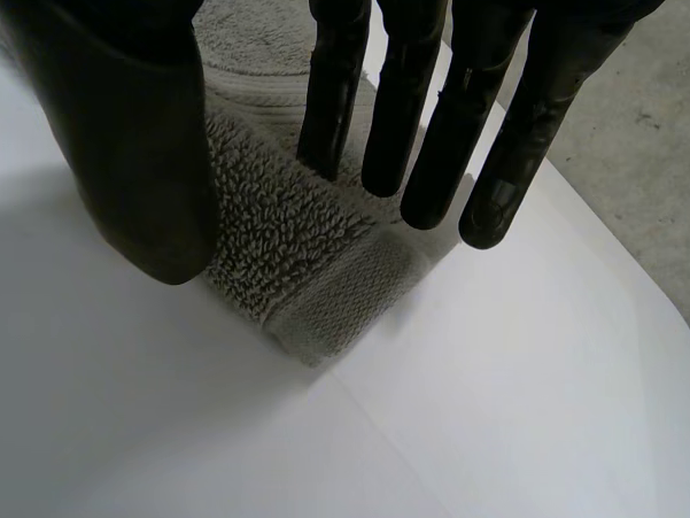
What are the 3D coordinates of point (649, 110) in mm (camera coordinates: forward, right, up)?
(519, 351, 171)

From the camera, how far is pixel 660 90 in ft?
1.666

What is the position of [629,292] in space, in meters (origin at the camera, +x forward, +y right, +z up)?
(0.490, 0.309, -0.036)

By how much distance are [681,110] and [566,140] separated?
0.118 m

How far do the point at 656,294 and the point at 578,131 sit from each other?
220 millimetres

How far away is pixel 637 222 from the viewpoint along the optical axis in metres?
0.564

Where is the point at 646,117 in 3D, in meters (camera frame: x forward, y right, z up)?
(0.522, 0.350, 0.164)

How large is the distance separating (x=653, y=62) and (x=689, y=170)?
5.12 inches

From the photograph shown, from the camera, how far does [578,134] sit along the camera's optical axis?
1.842ft

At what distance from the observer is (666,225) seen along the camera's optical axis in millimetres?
551

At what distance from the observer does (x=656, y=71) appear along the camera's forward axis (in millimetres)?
504

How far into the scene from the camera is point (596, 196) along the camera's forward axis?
0.576m

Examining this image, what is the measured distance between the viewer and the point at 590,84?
53.5 centimetres

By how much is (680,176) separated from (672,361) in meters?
0.231

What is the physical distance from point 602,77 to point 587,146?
8.0cm

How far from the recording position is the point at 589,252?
0.487m

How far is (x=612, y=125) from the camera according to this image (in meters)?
0.541
